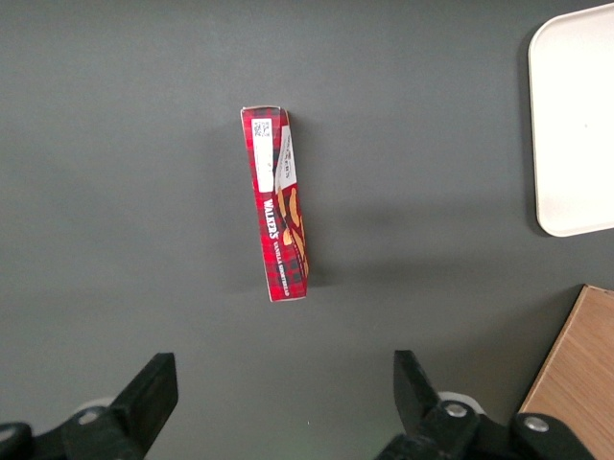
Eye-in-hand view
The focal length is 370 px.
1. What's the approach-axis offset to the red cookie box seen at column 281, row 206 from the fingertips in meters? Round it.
0.25
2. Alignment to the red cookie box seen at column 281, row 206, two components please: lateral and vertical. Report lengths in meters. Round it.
left 0.02 / up 0.04
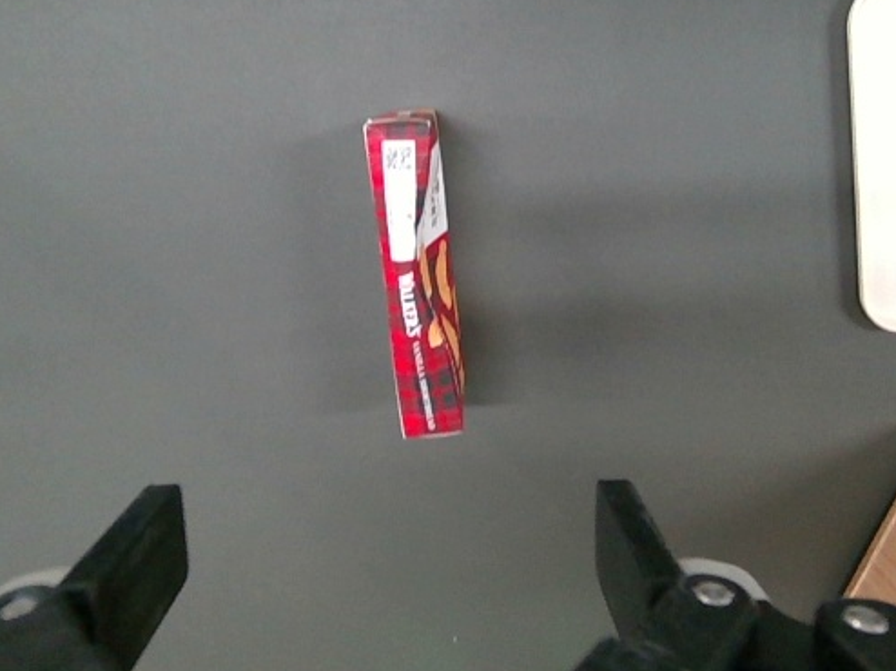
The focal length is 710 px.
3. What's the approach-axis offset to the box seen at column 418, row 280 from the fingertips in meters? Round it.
0.28
